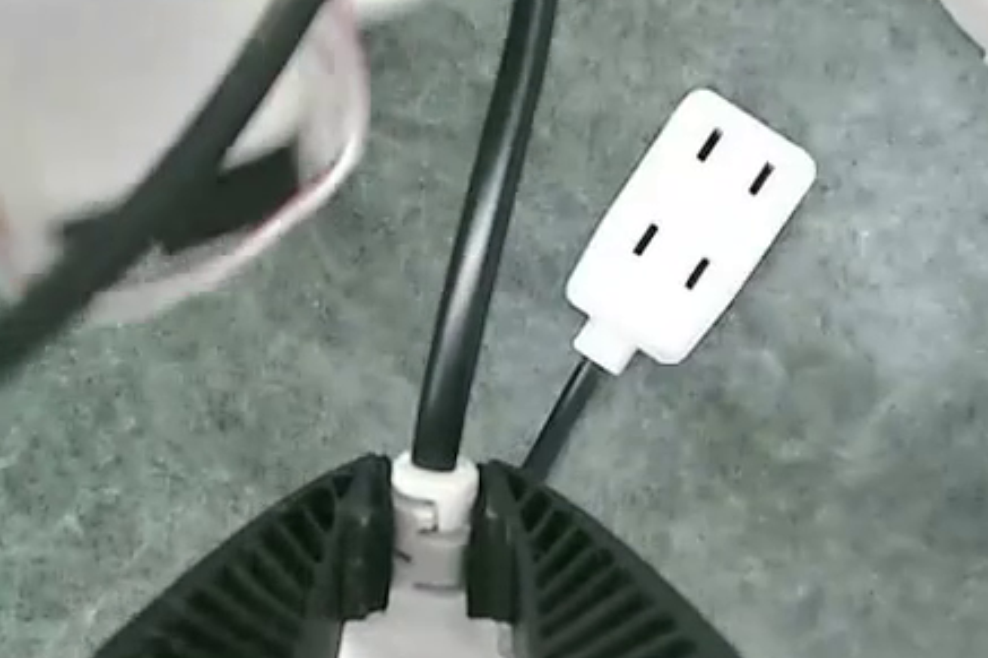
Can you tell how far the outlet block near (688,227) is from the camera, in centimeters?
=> approx. 19.9 centimeters
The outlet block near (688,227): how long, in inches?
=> approx. 2.2 inches
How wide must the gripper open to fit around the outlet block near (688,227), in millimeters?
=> approx. 30 millimeters
